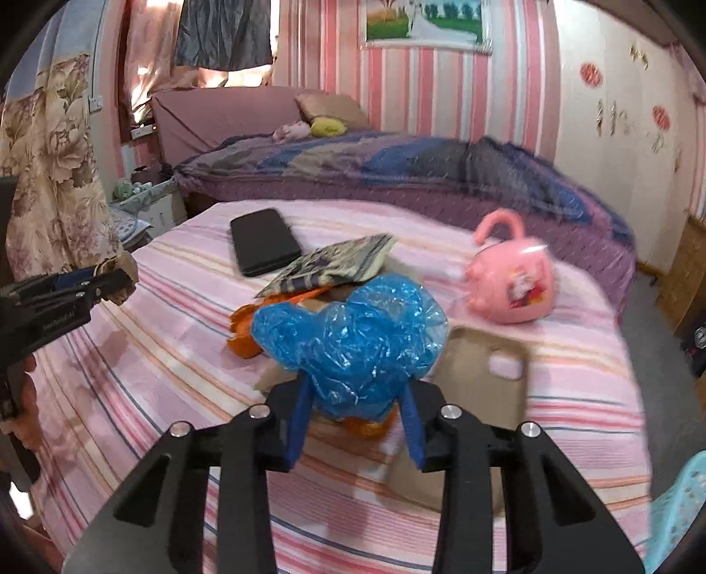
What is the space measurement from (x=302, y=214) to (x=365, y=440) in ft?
1.114

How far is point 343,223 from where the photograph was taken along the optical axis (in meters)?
0.372

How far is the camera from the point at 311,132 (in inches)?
66.81

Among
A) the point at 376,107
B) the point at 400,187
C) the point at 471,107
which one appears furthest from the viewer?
the point at 376,107

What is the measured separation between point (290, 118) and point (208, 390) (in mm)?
2433

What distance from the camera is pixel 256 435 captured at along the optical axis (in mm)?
66

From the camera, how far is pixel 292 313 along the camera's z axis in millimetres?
130

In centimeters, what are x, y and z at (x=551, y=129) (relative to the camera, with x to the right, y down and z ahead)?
(169.2, -137.2, 154.9)

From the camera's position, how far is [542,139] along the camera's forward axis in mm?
1795

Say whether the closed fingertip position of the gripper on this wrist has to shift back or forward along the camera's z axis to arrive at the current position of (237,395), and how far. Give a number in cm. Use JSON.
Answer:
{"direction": "forward", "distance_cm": 4.2}

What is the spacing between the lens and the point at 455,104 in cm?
201.0

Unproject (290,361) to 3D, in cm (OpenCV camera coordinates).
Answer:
(-2.7, 3.1, 11.3)

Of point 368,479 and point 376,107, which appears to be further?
point 376,107

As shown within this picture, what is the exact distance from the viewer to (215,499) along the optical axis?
10.8 cm

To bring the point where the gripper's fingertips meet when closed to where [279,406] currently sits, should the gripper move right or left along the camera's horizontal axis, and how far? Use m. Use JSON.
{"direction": "left", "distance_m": 0.025}

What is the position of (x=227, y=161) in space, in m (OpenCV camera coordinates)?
(-0.609, -0.615, 1.102)

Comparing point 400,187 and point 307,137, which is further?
point 307,137

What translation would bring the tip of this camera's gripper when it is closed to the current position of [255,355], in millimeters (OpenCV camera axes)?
(-79, 16, 73)

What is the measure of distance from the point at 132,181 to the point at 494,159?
183.9cm

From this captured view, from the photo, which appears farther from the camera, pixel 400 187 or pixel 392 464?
pixel 400 187

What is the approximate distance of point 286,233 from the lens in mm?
342

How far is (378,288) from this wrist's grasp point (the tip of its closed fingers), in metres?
0.039

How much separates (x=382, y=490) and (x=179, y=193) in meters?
1.582

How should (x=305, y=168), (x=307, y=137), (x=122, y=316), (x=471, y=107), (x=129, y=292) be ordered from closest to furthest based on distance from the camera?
(x=129, y=292) < (x=122, y=316) < (x=305, y=168) < (x=307, y=137) < (x=471, y=107)

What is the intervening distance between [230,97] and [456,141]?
1.683m

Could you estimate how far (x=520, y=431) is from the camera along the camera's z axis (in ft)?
0.204

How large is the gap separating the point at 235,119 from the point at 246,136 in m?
0.191
